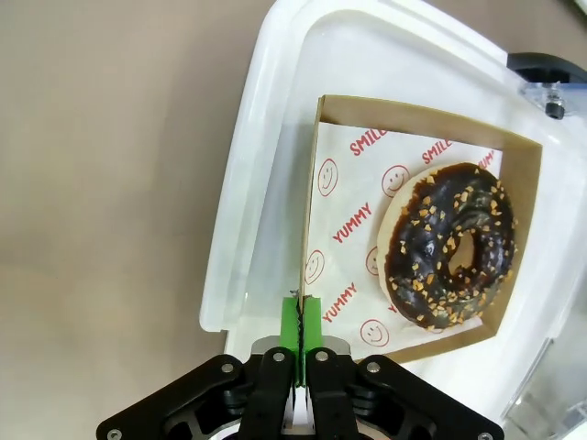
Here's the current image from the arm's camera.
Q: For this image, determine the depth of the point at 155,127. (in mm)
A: 145 mm
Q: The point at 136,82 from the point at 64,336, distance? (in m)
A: 0.156 m
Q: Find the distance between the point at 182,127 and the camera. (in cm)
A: 14.8 cm
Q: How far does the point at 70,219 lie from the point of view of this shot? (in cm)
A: 14.7 cm
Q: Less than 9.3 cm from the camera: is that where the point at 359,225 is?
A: no
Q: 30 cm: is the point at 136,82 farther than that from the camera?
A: no
